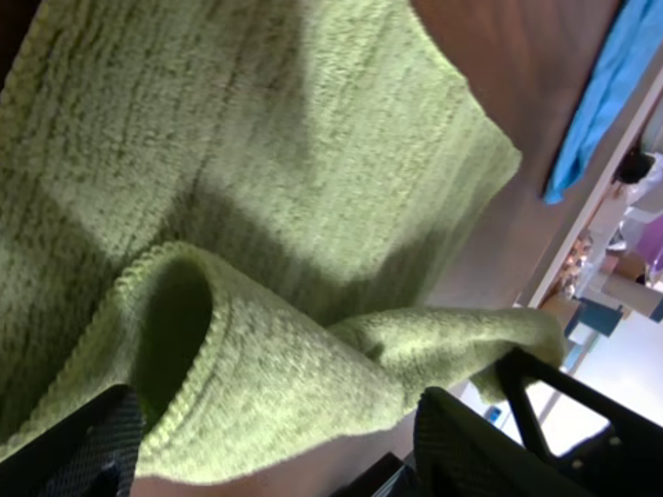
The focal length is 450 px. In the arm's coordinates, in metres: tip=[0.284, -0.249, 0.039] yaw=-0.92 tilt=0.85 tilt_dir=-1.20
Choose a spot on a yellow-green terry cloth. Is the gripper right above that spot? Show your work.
Yellow-green terry cloth: pixel (249, 159)
Where the gripper would land: (225, 372)
Offset right in the image ≈ 0.045 m
Offset up in the image ≈ 0.024 m
Image right, in the arm's axes = (cos(yaw), sin(yaw)) = (cos(-0.92), sin(-0.92)) = (0.606, -0.796)
Image up, in the arm's axes = (-sin(yaw), cos(yaw)) = (0.796, 0.606)
Move = offset right × image right + offset up × image up = 0.045 × (0.606, -0.796) + 0.024 × (0.796, 0.606) = (0.046, -0.021) m
Goal = tip + move = (0.284, -0.249) + (0.046, -0.021) = (0.330, -0.270) m
Length of the move = √(0.046² + (-0.021)²) = 0.051 m
Lined up (within 0.02 m)? 0.051 ≥ 0.02, so no
